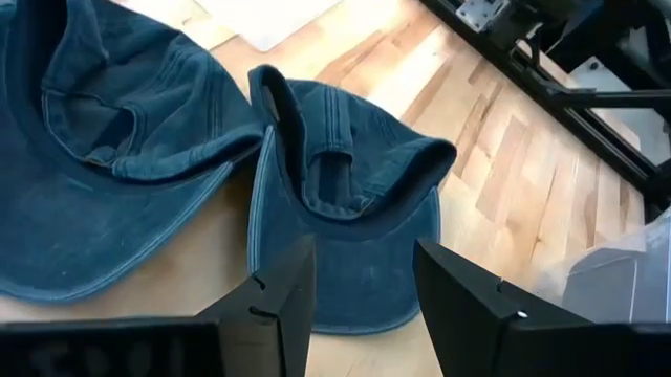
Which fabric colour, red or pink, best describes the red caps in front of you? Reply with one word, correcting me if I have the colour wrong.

Blue

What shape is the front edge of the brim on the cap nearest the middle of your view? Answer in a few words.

A rounded curve

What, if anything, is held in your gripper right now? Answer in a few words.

Nothing, the fingers are open

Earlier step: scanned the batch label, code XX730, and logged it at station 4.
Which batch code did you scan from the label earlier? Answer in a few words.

Batch code XX730

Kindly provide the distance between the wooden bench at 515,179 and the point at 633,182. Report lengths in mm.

305

